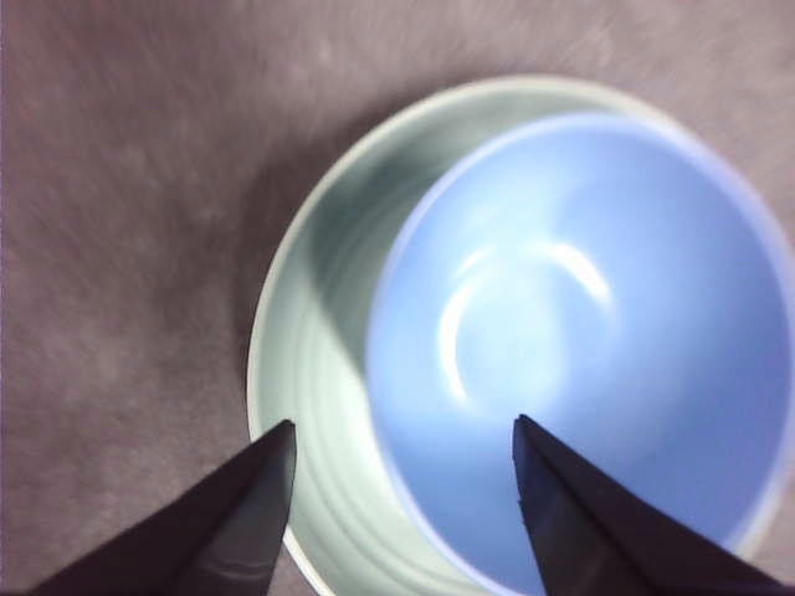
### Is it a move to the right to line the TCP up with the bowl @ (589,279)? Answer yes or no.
Yes.

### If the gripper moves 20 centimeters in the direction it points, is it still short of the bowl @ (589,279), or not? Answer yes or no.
No.

